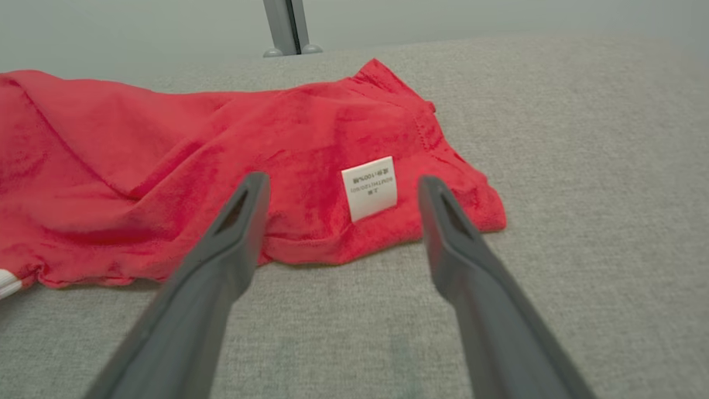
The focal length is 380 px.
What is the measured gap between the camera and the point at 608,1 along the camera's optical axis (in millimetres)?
590

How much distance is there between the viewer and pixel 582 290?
17.7cm

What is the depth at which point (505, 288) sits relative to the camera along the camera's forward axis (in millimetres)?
76

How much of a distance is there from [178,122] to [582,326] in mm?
243

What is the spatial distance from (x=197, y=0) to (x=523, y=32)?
558mm

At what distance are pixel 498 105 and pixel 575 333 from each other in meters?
0.169

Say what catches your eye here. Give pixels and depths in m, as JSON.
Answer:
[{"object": "label", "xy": [368, 188], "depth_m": 0.184}]

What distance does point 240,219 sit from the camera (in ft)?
0.287

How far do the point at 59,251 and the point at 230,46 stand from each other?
21.91 inches

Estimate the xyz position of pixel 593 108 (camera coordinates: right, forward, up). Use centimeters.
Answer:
(17.2, 26.8, 6.5)

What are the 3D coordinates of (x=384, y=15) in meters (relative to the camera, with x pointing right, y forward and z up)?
(0.051, 0.619, 0.312)

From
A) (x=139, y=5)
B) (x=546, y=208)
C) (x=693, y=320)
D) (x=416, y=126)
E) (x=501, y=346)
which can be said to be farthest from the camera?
(x=139, y=5)

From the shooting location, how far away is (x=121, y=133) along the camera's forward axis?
0.237m

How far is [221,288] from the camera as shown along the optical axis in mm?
76

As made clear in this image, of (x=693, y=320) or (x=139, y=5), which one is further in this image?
(x=139, y=5)

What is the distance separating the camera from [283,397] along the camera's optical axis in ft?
0.517

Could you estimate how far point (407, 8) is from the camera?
2.000 feet

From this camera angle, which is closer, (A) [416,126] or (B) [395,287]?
(B) [395,287]
